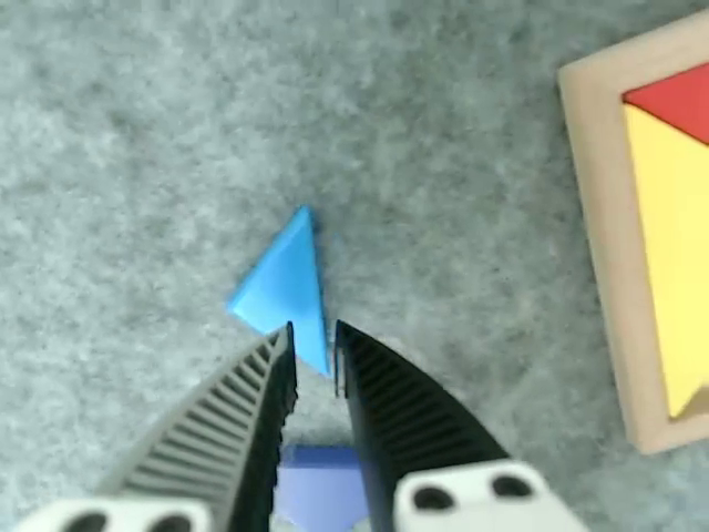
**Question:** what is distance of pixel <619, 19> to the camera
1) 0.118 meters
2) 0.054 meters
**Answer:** 1)

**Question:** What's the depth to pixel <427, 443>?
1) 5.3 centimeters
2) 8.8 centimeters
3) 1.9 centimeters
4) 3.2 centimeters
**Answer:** 2)

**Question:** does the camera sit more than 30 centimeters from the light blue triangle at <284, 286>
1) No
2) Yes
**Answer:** 1)

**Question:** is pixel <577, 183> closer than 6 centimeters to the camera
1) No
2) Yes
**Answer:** 1)

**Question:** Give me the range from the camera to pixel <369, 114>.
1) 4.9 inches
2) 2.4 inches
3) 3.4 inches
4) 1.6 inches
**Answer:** 1)

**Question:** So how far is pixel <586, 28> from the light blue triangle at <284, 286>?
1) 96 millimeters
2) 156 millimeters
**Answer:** 1)

